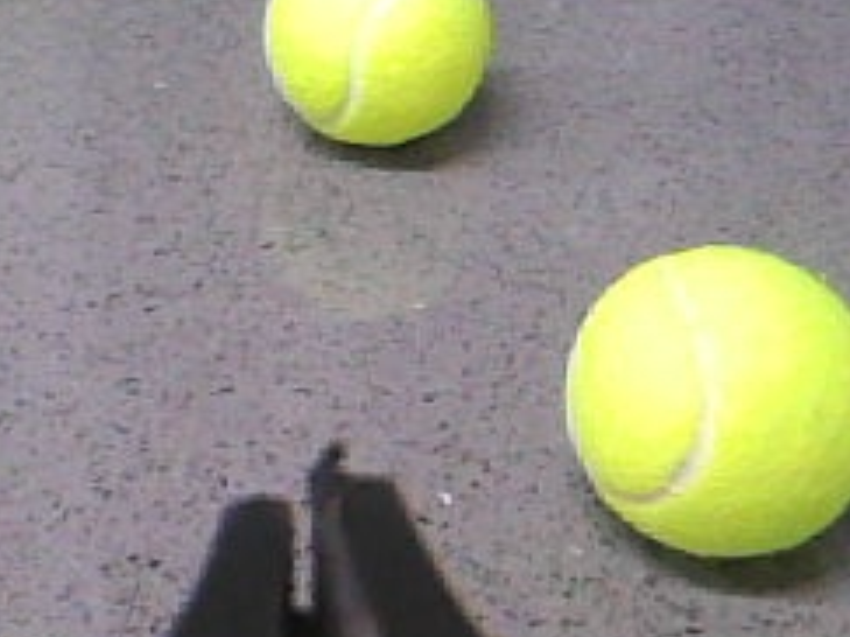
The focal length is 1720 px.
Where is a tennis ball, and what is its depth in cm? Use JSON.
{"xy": [725, 379], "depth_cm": 35.3}
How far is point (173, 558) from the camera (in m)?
0.379
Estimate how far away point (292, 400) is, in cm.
42.5
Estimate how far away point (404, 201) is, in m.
0.502
